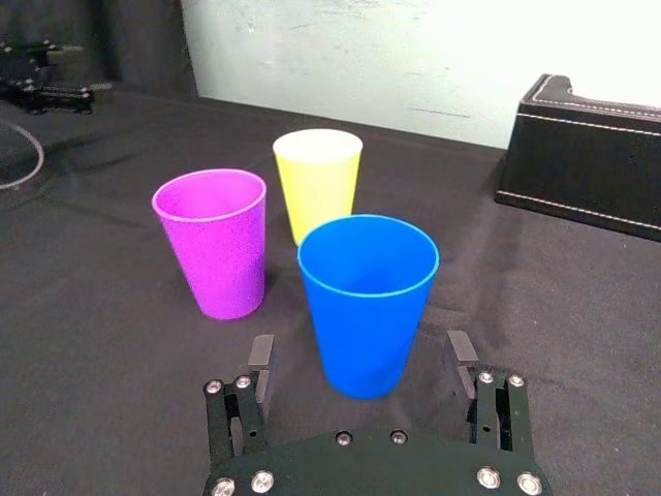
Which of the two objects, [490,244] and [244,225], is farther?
[490,244]

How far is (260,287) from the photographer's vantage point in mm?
265

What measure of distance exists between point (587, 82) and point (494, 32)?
0.166m

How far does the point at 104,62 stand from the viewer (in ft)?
2.796

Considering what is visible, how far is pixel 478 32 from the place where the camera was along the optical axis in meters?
0.672

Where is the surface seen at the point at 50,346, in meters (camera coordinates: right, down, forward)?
(-0.173, 0.056, 0.245)

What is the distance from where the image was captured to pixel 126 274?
0.992ft

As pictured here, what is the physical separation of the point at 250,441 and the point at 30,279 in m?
0.256

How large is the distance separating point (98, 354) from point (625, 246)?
1.296ft

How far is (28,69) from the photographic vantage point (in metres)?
0.377

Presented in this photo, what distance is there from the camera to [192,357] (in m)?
0.239

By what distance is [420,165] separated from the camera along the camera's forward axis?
18.14 inches

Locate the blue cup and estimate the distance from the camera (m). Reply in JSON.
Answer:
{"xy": [369, 300], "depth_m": 0.159}

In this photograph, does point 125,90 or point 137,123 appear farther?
point 125,90

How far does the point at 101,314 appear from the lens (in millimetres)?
267

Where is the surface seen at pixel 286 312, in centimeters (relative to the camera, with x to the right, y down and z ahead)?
(-3.2, 3.8, 26.9)

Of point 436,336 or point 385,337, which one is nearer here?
point 385,337

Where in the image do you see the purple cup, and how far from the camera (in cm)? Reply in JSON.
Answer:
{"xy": [215, 241], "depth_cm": 21.6}

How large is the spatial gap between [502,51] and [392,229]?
61.4 cm
